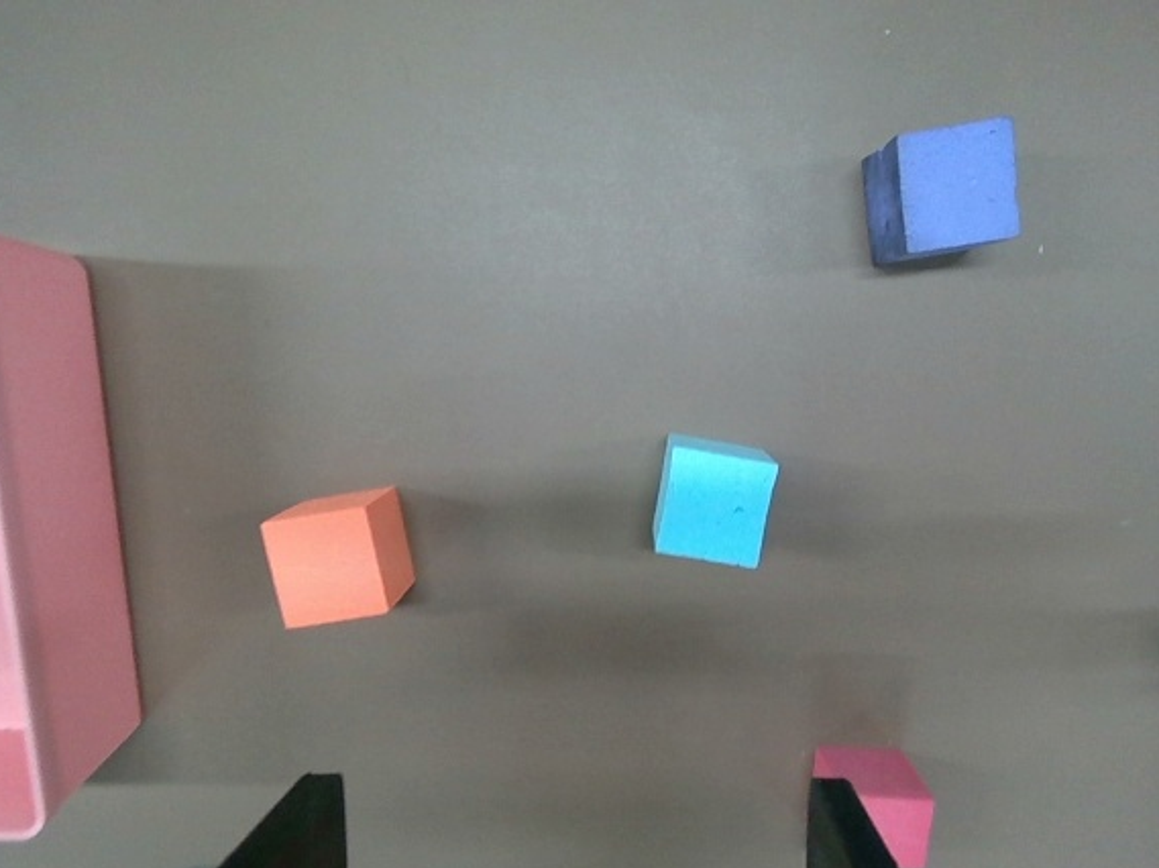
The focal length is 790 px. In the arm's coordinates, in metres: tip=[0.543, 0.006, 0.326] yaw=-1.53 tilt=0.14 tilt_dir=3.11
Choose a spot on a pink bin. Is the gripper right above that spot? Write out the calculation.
Pink bin: at (56, 683)
Going straight down, the gripper lands at: (617, 478)
Gap right in the image ≈ -0.307 m
Gap up in the image ≈ -0.092 m
Image right, in the arm's axes = (cos(yaw), sin(yaw)) = (cos(-1.53), sin(-1.53)) = (0.041, -0.999)
Image up, in the arm's axes = (-sin(yaw), cos(yaw)) = (0.999, 0.041)
Move = gap right × image right + gap up × image up = -0.307 × (0.041, -0.999) + (-0.092) × (0.999, 0.041) = (-0.104, 0.303) m
New position = tip + move = (0.543, 0.006) + (-0.104, 0.303) = (0.439, 0.309) m
Distance to move = √((-0.104)² + 0.303²) = 0.320 m
Lined up (within 0.02 m)? 0.320 ≥ 0.02, so no
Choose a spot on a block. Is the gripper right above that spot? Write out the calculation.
Block: at (715, 483)
Going straight down, the gripper lands at: (617, 478)
Gap right in the image ≈ 0.054 m
Gap up in the image ≈ 0.008 m
Image right, in the arm's axes = (cos(yaw), sin(yaw)) = (cos(-1.53), sin(-1.53)) = (0.041, -0.999)
Image up, in the arm's axes = (-sin(yaw), cos(yaw)) = (0.999, 0.041)
Move = gap right × image right + gap up × image up = 0.054 × (0.041, -0.999) + 0.008 × (0.999, 0.041) = (0.010, -0.054) m
New position = tip + move = (0.543, 0.006) + (0.010, -0.054) = (0.553, -0.048) m
Distance to move = √(0.010² + (-0.054)²) = 0.055 m
Lined up (within 0.02 m)? 0.055 ≥ 0.02, so no
